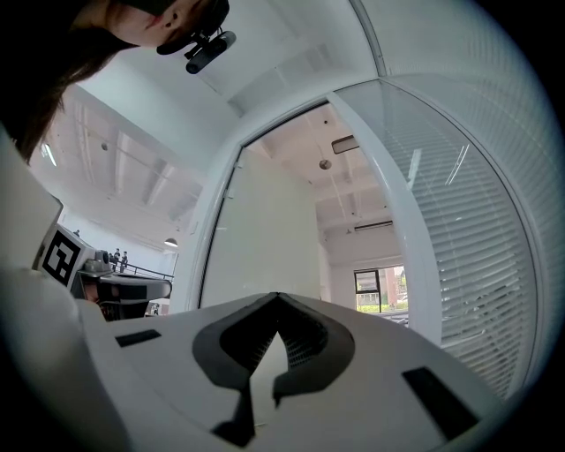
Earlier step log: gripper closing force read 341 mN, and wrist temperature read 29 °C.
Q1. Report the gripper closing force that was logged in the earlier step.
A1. 341 mN

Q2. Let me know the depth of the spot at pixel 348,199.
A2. 352 centimeters

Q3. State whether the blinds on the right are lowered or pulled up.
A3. Lowered

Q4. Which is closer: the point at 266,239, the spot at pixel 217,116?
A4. The point at 266,239

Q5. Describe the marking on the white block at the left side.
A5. Black-and-white square fiducial-style marker

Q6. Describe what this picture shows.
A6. A fisheye view from a gripper looks up past its dark jaws at a bright white room with a tall opening, window blinds, and part of a person's face at the top left.

